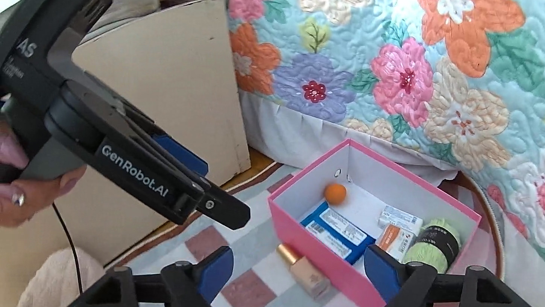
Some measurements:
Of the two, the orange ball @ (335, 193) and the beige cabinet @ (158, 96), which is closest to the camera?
That's the beige cabinet.

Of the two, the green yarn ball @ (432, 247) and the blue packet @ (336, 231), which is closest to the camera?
That's the green yarn ball.

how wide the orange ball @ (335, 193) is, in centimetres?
About 4.5 cm.

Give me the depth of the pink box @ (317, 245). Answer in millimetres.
About 379 mm.

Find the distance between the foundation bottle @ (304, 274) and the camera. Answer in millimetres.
Approximately 418 mm.

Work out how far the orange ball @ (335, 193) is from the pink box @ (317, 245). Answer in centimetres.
Close to 16.5 cm.

